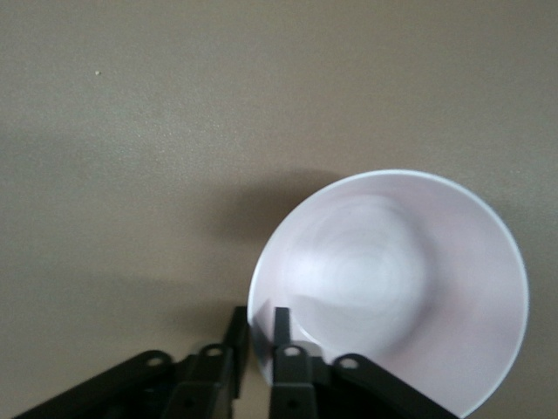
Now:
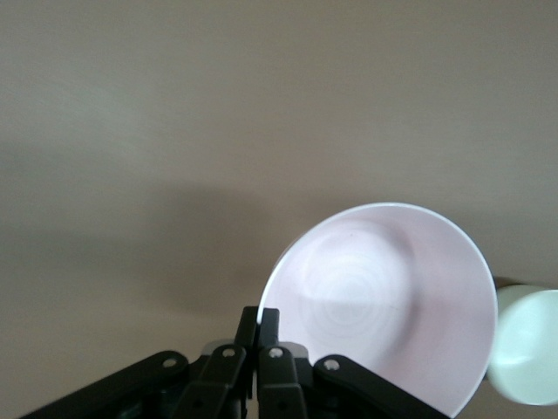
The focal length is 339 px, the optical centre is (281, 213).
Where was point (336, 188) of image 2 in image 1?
out of view
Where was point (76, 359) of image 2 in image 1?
out of view
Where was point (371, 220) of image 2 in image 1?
moved
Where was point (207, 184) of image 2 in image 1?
out of view
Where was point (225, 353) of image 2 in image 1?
on the gripper
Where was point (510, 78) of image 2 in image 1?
out of view
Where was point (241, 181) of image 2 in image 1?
out of view
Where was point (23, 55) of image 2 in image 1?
[336, 96]
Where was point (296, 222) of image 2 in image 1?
out of view
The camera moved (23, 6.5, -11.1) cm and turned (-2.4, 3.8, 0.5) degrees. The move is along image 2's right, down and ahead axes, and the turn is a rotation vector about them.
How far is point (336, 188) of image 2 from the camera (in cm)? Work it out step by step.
Same point in image 1: out of view, so can't triangulate
Depth by eye ≈ 31.9 cm
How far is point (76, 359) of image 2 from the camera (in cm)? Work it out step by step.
Same point in image 1: out of view, so can't triangulate
Depth by eye ≈ 31.9 cm
